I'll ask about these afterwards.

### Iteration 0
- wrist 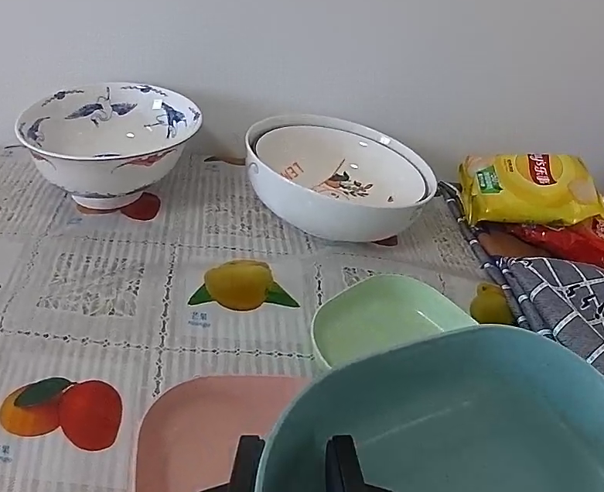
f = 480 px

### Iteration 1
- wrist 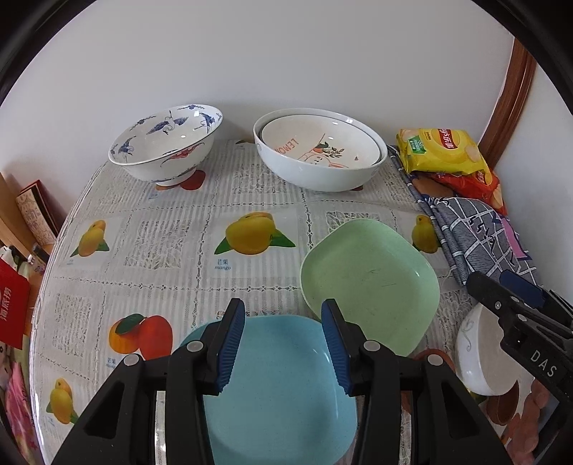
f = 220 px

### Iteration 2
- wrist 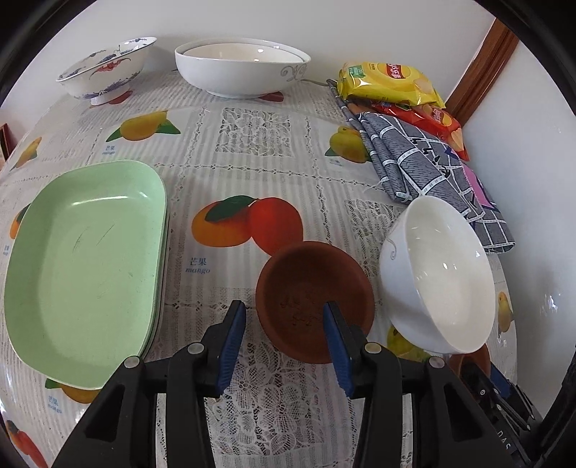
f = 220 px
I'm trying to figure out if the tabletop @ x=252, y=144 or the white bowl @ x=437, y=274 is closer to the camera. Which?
white bowl

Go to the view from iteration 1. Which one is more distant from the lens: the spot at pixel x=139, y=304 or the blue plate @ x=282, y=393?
spot at pixel x=139, y=304

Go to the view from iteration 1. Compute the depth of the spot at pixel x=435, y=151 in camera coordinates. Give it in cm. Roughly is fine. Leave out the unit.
29

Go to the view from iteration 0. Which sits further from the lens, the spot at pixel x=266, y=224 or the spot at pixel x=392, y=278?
spot at pixel x=266, y=224

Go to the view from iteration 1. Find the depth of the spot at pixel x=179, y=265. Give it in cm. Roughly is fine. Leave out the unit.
23

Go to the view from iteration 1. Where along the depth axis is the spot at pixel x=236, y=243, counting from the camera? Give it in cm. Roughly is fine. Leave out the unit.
24

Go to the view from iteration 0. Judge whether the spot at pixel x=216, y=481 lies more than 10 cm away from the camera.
Yes

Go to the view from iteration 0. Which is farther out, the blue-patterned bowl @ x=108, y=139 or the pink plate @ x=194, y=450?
blue-patterned bowl

